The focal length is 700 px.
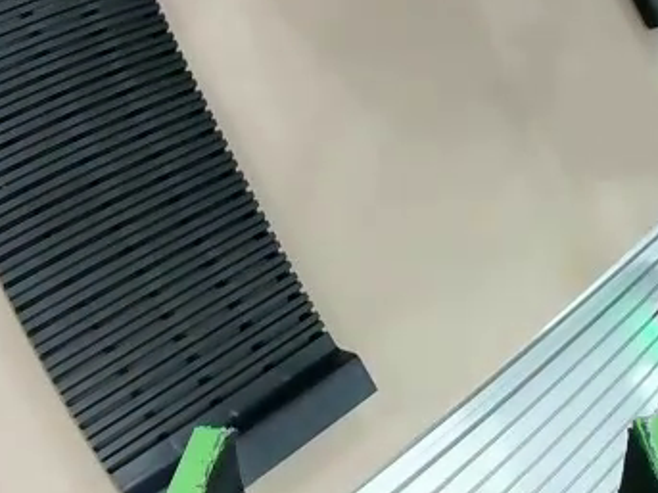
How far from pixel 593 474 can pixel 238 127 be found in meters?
0.64

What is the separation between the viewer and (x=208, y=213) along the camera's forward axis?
1.514 ft

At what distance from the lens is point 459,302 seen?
571 millimetres

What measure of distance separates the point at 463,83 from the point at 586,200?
0.586 feet

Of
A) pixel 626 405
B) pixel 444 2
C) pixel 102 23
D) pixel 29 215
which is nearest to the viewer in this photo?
pixel 29 215

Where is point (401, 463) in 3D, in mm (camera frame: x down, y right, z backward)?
(225, 71, -695)

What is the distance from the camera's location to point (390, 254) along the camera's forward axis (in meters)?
0.55

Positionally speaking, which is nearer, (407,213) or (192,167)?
(192,167)

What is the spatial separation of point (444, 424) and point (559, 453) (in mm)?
182

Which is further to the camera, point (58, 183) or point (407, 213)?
point (407, 213)

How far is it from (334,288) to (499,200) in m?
0.19

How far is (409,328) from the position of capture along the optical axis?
0.54 meters

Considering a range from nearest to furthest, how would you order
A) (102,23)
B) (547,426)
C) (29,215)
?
(29,215)
(102,23)
(547,426)

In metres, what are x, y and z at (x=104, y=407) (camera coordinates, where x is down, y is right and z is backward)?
(0.098, -0.141, -0.409)

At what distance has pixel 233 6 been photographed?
522mm

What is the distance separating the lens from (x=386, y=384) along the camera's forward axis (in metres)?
0.53

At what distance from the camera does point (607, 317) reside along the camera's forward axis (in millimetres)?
874

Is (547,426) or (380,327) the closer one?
(380,327)

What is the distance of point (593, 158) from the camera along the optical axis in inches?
26.89

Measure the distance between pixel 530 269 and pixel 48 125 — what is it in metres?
0.42

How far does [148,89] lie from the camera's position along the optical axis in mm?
458

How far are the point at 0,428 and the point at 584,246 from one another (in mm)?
538

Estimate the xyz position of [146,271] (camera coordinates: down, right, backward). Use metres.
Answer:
(0.016, -0.117, -0.437)
